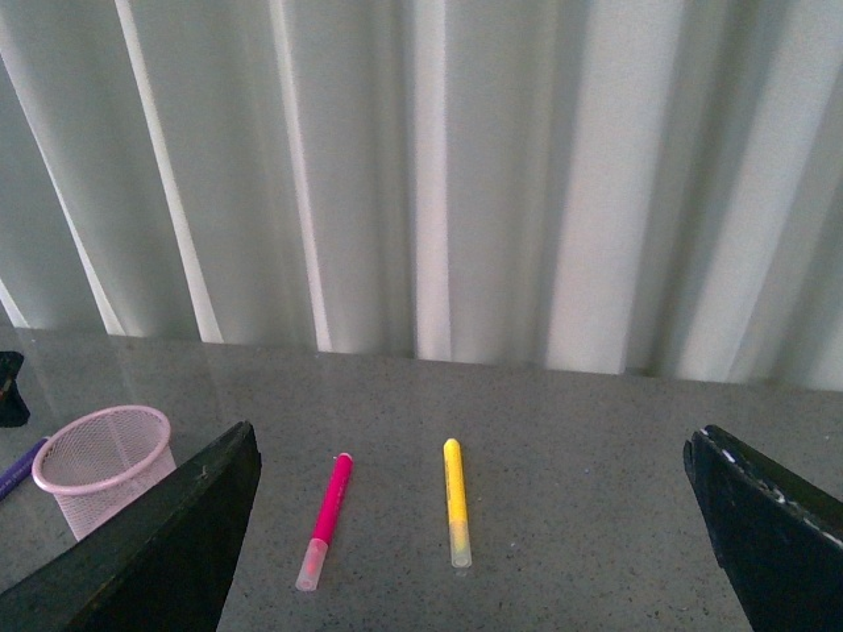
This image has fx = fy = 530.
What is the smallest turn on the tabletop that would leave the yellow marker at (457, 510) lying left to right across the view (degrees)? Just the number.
89
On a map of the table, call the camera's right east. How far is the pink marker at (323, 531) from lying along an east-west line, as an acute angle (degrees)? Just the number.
84
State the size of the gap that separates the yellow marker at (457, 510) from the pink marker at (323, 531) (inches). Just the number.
3.4
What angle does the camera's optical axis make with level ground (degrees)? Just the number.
28
